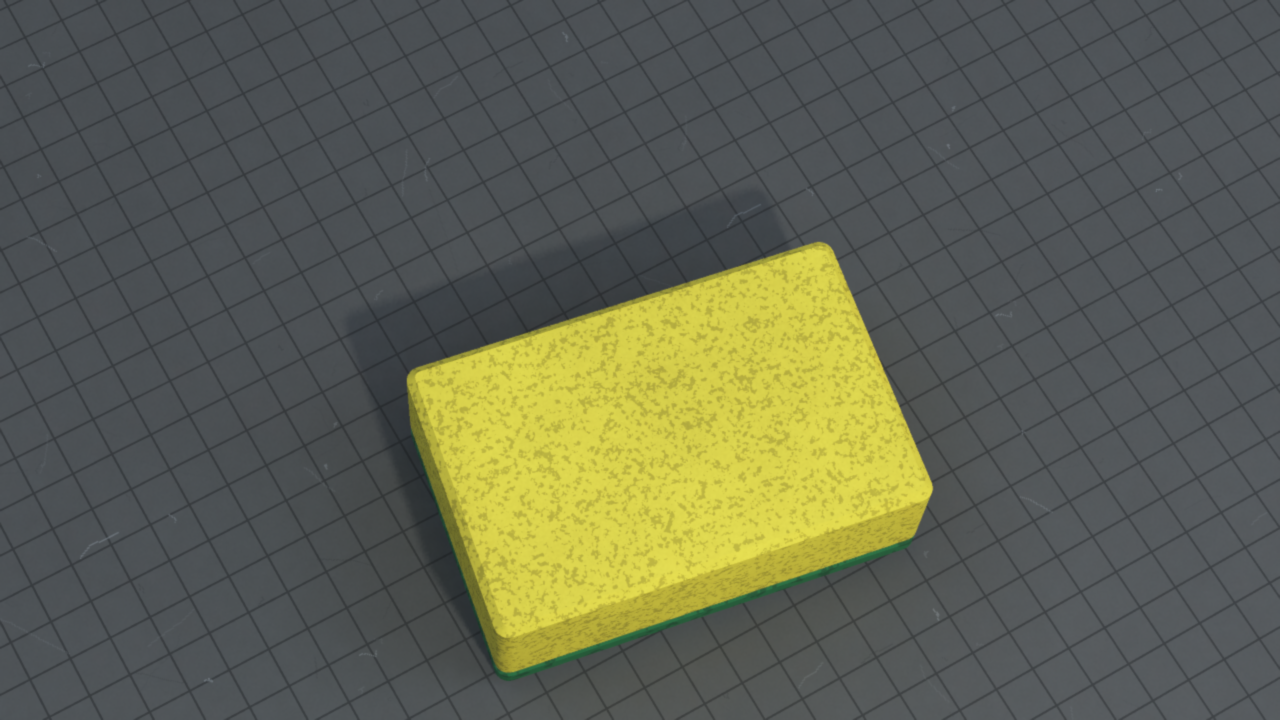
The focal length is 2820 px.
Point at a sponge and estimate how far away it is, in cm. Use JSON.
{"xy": [665, 459], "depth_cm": 65.3}
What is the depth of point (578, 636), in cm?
65.5
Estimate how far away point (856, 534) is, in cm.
66.0
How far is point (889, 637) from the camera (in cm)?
67.8
